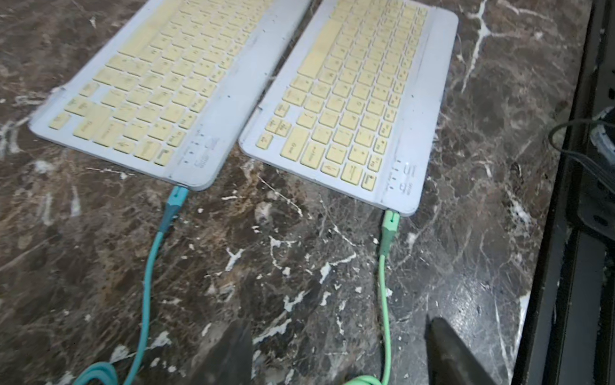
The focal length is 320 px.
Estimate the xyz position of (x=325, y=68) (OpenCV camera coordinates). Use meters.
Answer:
(0.018, -0.111, 0.291)

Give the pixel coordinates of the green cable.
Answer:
(384,305)

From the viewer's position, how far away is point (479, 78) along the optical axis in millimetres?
296

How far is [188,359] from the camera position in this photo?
201 mm

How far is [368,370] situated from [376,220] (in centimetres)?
8.9

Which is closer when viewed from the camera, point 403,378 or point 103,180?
point 403,378

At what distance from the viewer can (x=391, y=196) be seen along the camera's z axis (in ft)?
0.777

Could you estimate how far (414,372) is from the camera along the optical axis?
0.646 feet

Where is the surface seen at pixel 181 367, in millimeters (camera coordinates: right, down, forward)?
(-70, 92, 199)

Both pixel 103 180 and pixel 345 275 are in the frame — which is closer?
pixel 345 275

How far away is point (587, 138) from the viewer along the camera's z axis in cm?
25.6

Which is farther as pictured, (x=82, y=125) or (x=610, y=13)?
(x=610, y=13)

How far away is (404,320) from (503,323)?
2.67 inches

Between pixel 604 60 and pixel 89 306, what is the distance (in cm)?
50.7

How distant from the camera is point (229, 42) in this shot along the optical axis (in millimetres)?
299

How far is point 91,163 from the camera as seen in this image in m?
0.251

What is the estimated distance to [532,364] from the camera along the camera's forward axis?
19.6cm

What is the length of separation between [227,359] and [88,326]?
0.169m
